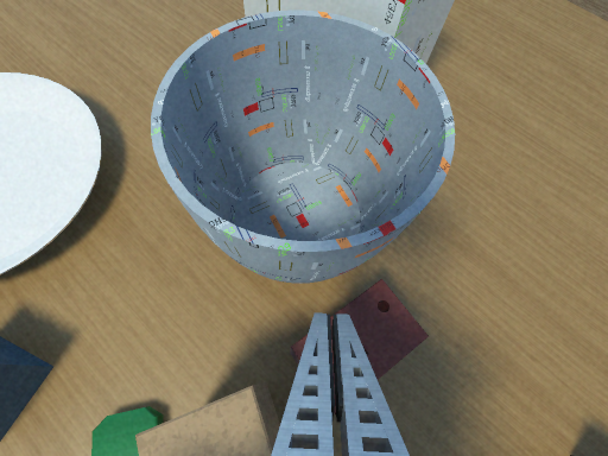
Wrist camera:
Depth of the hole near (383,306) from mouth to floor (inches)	0.3
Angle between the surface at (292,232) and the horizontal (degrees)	0
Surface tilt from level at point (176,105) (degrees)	89
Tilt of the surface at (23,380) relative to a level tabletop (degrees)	90
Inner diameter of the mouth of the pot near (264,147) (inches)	5.0
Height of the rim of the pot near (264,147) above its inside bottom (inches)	4.3
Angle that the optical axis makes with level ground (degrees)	66
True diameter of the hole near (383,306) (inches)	0.3
